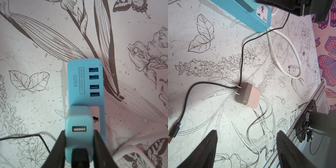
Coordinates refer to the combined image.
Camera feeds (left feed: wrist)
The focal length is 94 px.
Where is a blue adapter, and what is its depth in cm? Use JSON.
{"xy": [78, 121], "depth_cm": 8.3}
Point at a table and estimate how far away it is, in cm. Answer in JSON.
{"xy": [5, 43], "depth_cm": 15.6}
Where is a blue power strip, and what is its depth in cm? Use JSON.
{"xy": [85, 84], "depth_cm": 12.8}
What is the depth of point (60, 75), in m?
0.158
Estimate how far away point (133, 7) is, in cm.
16.5
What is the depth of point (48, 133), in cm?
15.5
